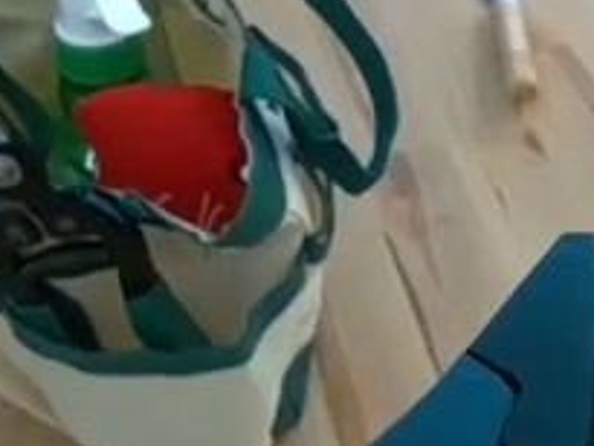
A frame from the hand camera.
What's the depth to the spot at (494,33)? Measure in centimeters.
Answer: 52.2 cm
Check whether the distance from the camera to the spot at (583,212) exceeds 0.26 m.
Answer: yes
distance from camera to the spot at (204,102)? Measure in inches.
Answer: 12.6 in
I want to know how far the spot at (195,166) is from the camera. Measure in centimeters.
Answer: 30.3 cm
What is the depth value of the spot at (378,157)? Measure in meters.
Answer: 0.329 m
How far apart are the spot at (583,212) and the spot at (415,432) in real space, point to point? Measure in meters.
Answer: 0.371 m
